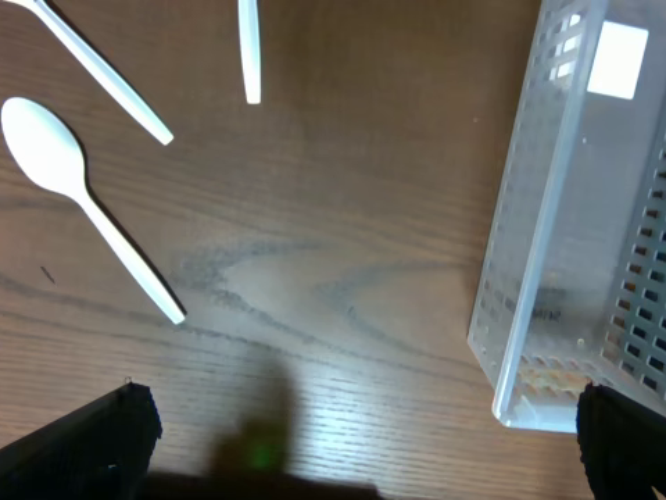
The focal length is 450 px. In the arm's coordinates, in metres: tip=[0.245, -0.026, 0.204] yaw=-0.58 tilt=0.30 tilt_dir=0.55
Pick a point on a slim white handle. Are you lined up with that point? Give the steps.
Slim white handle: at (146, 278)
Going straight down, the gripper lands at: (318, 240)
Offset right in the picture ≈ -0.113 m
Offset up in the picture ≈ -0.024 m
Picture right, in the arm's axes = (cos(yaw), sin(yaw)) = (cos(-0.58), sin(-0.58)) = (0.836, -0.548)
Picture up, in the arm's axes = (-sin(yaw), cos(yaw)) = (0.548, 0.836)
Move = offset right × picture right + offset up × picture up = -0.113 × (0.836, -0.548) + (-0.024) × (0.548, 0.836) = (-0.108, 0.042) m
Goal = tip + move = (0.245, -0.026) + (-0.108, 0.042) = (0.137, 0.016) m
Distance to move = √((-0.108)² + 0.042²) = 0.116 m
Lined up (within 0.02 m)? 0.116 ≥ 0.02, so no
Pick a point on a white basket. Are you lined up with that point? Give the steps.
White basket: at (645, 175)
Going straight down, the gripper lands at: (318, 240)
Offset right in the picture ≈ 0.233 m
Offset up in the picture ≈ 0.046 m
Picture right, in the arm's axes = (cos(yaw), sin(yaw)) = (cos(-0.58), sin(-0.58)) = (0.836, -0.548)
Picture up, in the arm's axes = (-sin(yaw), cos(yaw)) = (0.548, 0.836)
Move = offset right × picture right + offset up × picture up = 0.233 × (0.836, -0.548) + 0.046 × (0.548, 0.836) = (0.220, -0.089) m
Goal = tip + move = (0.245, -0.026) + (0.220, -0.089) = (0.465, -0.115) m
Distance to move = √(0.220² + (-0.089)²) = 0.237 m
Lined up (within 0.02 m)? 0.237 ≥ 0.02, so no
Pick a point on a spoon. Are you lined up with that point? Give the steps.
Spoon: at (42, 143)
Going straight down, the gripper lands at: (318, 240)
Offset right in the picture ≈ -0.168 m
Offset up in the picture ≈ 0.062 m
Picture right, in the arm's axes = (cos(yaw), sin(yaw)) = (cos(-0.58), sin(-0.58)) = (0.836, -0.548)
Picture up, in the arm's axes = (-sin(yaw), cos(yaw)) = (0.548, 0.836)
Move = offset right × picture right + offset up × picture up = -0.168 × (0.836, -0.548) + 0.062 × (0.548, 0.836) = (-0.106, 0.144) m
Goal = tip + move = (0.245, -0.026) + (-0.106, 0.144) = (0.139, 0.118) m
Distance to move = √((-0.106)² + 0.144²) = 0.179 m
Lined up (within 0.02 m)? 0.179 ≥ 0.02, so no
